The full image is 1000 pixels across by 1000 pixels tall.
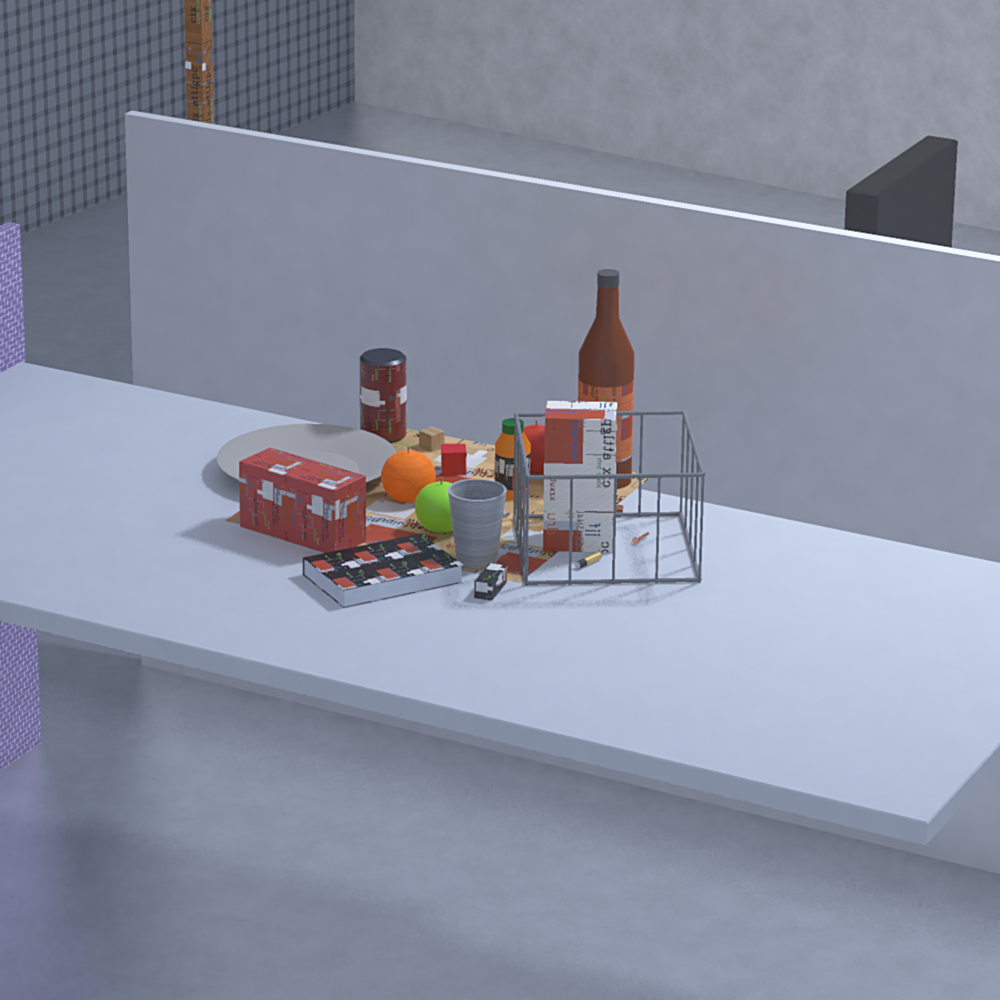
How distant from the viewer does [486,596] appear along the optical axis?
4.702 m

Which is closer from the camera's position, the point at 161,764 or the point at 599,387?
the point at 599,387

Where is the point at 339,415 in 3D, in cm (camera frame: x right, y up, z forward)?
(-24.6, 12.9, 565.5)

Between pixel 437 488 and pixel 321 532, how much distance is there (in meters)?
0.169

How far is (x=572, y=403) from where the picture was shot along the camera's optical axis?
4829 millimetres

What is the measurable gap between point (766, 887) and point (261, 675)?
1.103 m

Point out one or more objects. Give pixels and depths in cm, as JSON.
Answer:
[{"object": "cup", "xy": [476, 520], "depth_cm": 475.8}, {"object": "box", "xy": [490, 582], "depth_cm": 469.5}]

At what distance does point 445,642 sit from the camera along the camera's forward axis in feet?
15.042

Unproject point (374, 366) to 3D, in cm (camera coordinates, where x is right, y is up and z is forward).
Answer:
(-17.5, 18.6, 515.3)

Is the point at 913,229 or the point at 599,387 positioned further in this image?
the point at 913,229

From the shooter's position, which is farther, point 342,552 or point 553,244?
point 553,244

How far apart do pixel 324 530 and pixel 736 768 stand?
0.796 m

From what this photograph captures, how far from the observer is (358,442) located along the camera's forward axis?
5.161 metres

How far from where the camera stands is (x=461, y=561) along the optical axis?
15.738 feet

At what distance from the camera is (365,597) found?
184.66 inches

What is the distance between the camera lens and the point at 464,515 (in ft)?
15.613

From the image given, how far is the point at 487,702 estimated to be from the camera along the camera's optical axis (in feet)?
14.526

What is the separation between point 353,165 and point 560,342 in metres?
0.411
